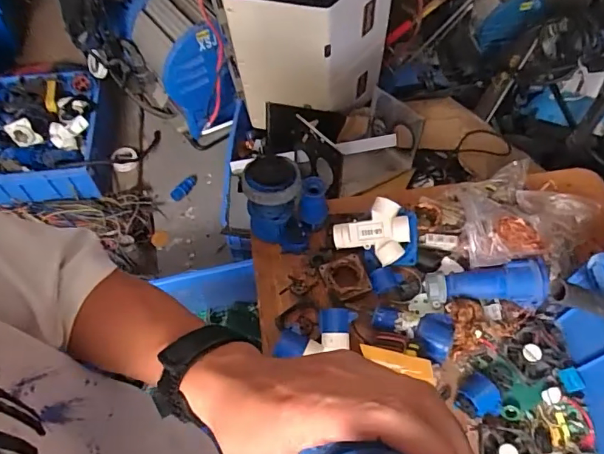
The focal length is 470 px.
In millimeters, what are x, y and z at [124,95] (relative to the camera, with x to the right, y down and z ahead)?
(-759, -562, 2000)

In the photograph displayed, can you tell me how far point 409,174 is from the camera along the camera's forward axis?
56.72 inches

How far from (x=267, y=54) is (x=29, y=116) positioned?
0.988 m

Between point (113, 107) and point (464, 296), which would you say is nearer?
point (464, 296)

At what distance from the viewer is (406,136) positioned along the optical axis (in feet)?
4.714

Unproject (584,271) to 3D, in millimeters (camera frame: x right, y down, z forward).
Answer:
(463, 73, 767)

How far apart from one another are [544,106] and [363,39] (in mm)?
701

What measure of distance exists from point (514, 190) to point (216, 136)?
4.152 feet

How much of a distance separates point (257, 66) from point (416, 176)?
58.5 centimetres

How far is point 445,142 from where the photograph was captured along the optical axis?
1.479 metres

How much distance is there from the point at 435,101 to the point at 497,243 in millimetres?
929

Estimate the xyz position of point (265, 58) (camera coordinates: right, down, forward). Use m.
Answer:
(-0.103, -0.481, 1.338)

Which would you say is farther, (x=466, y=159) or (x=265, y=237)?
(x=466, y=159)

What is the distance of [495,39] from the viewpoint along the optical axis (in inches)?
80.62

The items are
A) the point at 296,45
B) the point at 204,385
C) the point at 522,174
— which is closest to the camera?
the point at 204,385

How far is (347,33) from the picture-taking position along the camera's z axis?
1272mm

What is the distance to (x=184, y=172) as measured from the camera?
198.1cm

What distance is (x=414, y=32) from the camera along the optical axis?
1.683 m

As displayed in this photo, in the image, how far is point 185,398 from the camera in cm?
28.7

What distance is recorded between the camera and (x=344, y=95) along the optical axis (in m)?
1.595

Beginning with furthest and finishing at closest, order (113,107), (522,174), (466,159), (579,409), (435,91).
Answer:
(113,107)
(435,91)
(466,159)
(522,174)
(579,409)

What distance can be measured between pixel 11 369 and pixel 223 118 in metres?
1.626

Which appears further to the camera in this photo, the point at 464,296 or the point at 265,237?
the point at 265,237
